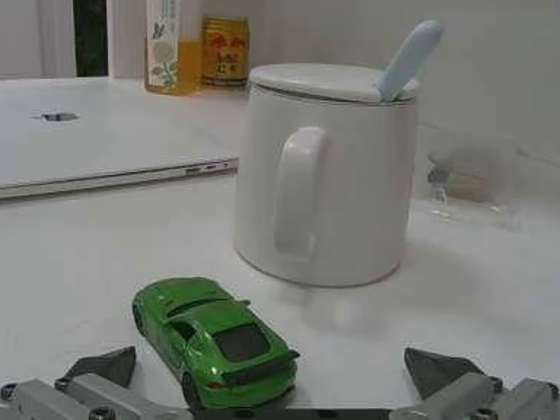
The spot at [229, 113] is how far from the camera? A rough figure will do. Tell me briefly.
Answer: The spot at [229, 113] sits 62 cm from the camera.
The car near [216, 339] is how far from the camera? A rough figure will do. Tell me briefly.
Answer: The car near [216, 339] sits 19 cm from the camera.
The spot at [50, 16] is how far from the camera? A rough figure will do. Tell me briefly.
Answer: The spot at [50, 16] sits 208 cm from the camera.
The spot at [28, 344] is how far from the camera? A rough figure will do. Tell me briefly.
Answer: The spot at [28, 344] sits 22 cm from the camera.
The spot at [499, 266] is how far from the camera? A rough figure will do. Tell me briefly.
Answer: The spot at [499, 266] sits 32 cm from the camera.
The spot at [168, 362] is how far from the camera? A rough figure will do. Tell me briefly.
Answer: The spot at [168, 362] sits 21 cm from the camera.
